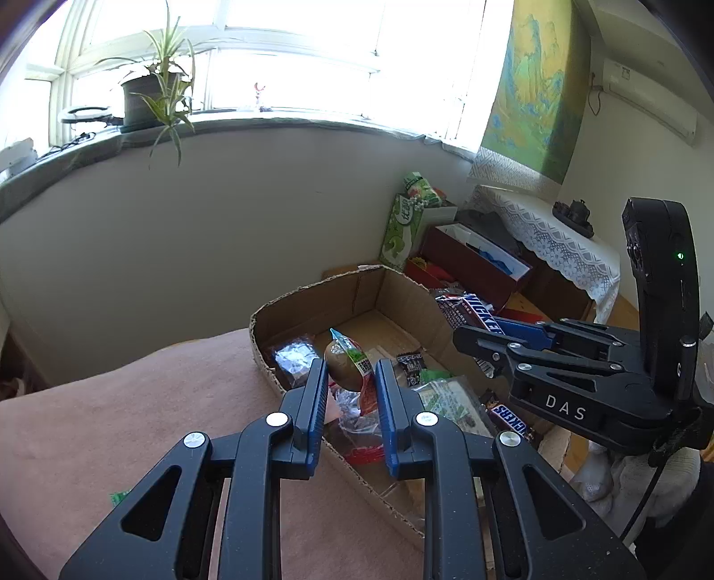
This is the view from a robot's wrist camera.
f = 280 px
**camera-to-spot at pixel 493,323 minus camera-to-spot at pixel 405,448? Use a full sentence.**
The spot at pixel 493,323 is more remote from the camera than the spot at pixel 405,448 by 9.7 cm.

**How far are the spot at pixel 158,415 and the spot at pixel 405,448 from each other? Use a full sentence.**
From the spot at pixel 158,415 to the spot at pixel 405,448 it is 21.7 cm.

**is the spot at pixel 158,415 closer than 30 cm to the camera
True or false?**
True

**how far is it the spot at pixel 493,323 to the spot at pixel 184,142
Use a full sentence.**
The distance from the spot at pixel 493,323 to the spot at pixel 184,142 is 56.3 cm.

